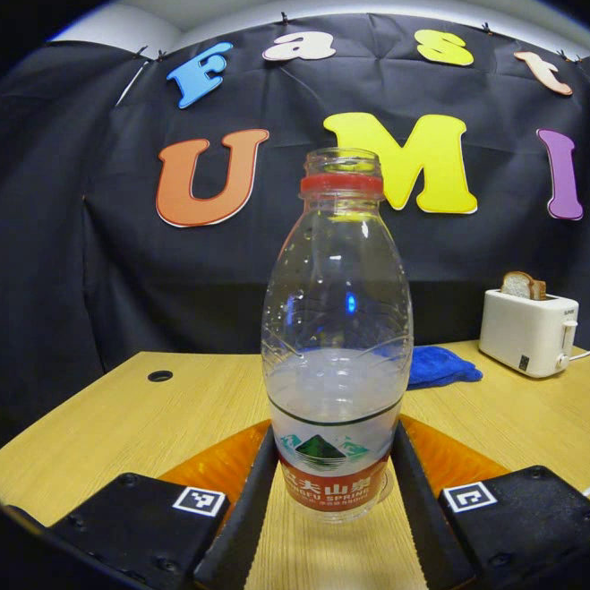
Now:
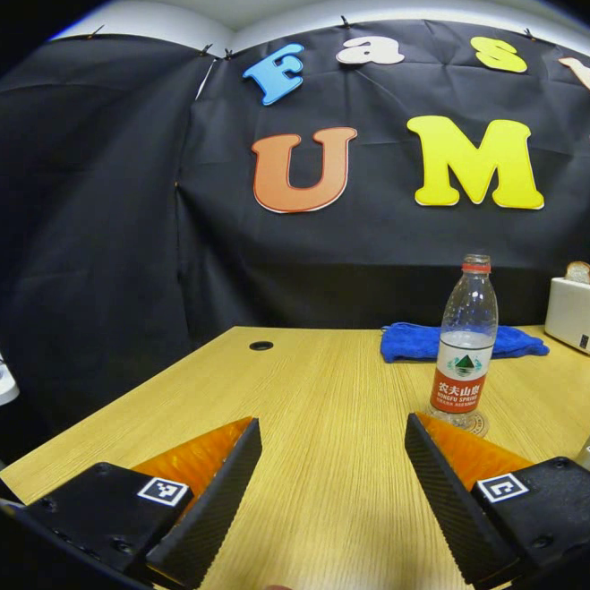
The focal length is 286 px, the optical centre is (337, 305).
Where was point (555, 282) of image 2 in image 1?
[489, 295]
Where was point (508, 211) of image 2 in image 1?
[435, 217]
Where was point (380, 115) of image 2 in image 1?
[297, 113]
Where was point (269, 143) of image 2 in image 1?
[176, 150]
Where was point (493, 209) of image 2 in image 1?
[417, 214]
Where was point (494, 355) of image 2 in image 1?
[412, 386]
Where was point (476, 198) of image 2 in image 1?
[397, 203]
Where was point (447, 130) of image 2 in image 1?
[368, 127]
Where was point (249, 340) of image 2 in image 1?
[148, 370]
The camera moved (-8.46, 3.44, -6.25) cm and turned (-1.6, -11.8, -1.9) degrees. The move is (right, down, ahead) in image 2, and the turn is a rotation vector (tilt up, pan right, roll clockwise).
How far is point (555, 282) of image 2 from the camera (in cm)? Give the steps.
In image 1: (489, 295)
Lens distortion: too large to triangulate
Depth by eye: about 52.7 cm
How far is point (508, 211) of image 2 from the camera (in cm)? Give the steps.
In image 1: (435, 217)
Lens distortion: too large to triangulate
Depth by eye: about 57.6 cm
